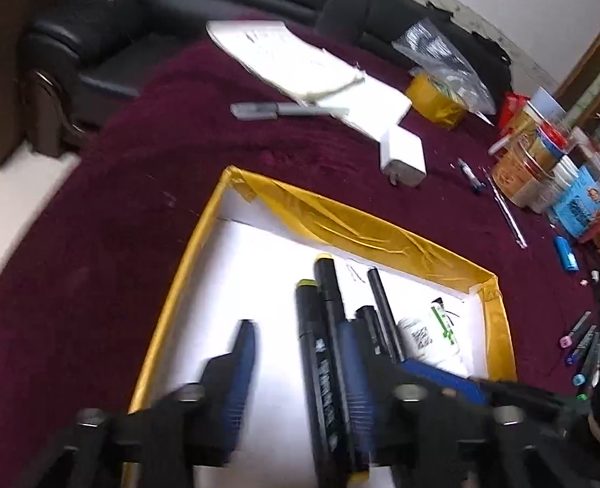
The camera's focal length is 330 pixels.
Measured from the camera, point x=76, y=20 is 70.2 cm away.
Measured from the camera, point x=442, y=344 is 19.0 cm away.
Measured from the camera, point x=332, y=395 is 16.3 cm away.
